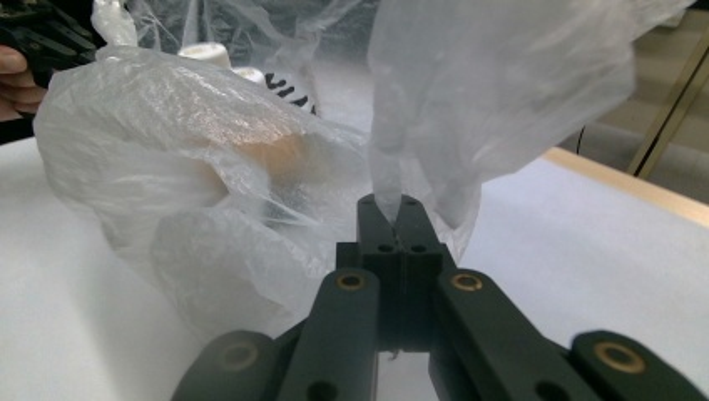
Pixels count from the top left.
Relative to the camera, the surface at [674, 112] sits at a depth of 1190 mm.
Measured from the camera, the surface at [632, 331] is 246 mm away.
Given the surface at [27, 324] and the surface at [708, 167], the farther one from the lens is the surface at [708, 167].
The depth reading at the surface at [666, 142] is 1252 mm.
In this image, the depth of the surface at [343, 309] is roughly 63 mm.
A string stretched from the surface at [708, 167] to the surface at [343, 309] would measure 1876 mm.
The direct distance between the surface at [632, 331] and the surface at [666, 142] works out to 1376 mm.
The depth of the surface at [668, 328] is 248 mm.
